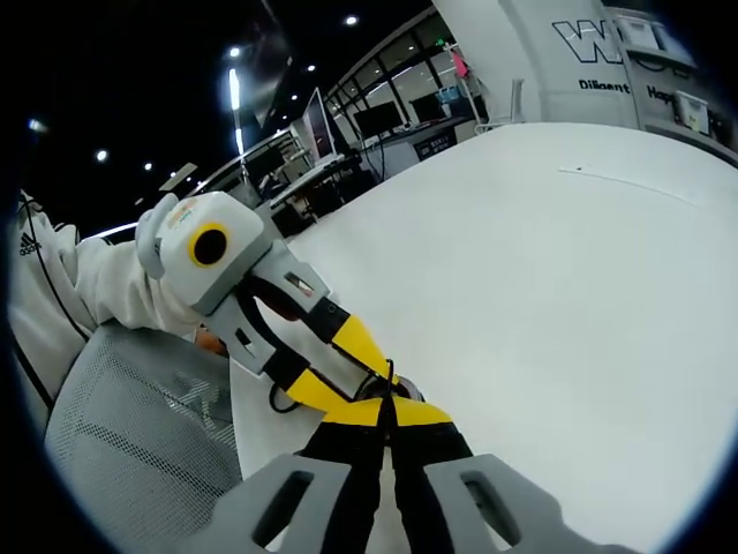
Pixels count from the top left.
- The surface at (298,125) closer than 8 m to the lens?
A) Yes B) No
- A)
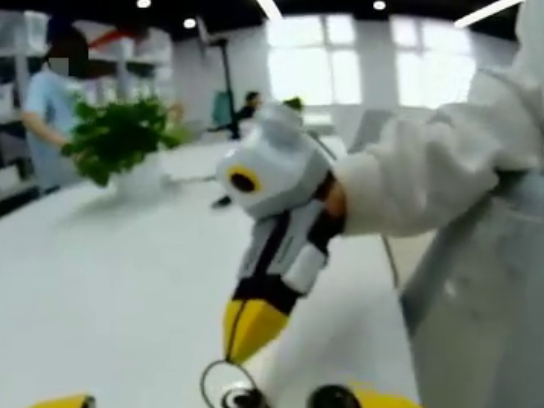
- The person located at (48,102) closer than 0.7 m to the lens?
A) Yes B) No
- B)
